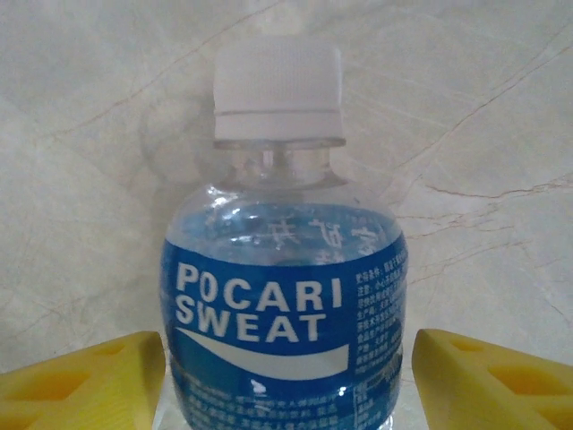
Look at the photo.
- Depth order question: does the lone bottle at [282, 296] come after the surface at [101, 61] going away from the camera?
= no
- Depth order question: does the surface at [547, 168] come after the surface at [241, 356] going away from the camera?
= yes
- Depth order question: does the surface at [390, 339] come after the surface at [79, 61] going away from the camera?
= no
